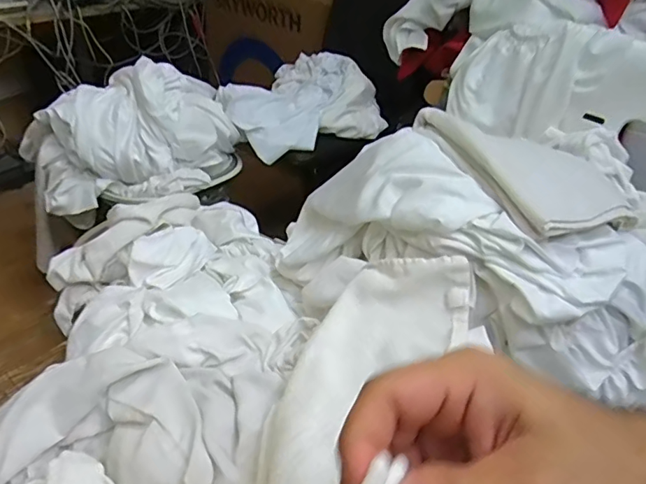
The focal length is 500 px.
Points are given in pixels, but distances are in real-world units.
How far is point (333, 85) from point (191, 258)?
63.5cm

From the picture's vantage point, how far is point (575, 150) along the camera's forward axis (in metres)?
0.78

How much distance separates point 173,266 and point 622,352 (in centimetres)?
67.5

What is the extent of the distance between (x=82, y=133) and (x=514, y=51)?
86.6cm

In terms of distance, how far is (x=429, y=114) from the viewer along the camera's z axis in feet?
2.57

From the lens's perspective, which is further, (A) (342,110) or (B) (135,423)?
(A) (342,110)

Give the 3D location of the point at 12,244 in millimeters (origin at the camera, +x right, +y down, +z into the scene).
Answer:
(-922, 7, 1496)

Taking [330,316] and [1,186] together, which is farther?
[1,186]

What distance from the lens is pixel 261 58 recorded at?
1741 millimetres

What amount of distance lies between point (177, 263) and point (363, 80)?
716mm

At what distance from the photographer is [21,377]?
119.1cm

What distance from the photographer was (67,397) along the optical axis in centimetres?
63.4

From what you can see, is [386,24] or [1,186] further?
[1,186]

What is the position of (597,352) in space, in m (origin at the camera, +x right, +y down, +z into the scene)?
(0.340, 0.136, 0.624)

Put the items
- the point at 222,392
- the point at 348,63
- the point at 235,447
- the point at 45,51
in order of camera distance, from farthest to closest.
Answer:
the point at 45,51, the point at 348,63, the point at 222,392, the point at 235,447

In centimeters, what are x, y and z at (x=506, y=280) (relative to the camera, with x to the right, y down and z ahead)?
(21.5, 4.5, 59.0)

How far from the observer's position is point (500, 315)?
610mm

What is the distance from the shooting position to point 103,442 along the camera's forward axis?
0.64m

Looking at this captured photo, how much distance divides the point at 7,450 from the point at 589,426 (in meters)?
0.64

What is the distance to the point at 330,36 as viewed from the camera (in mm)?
1547

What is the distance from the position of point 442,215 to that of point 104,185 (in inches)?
30.66

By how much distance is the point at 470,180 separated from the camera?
670 millimetres

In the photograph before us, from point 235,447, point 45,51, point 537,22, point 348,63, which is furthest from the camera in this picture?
point 45,51
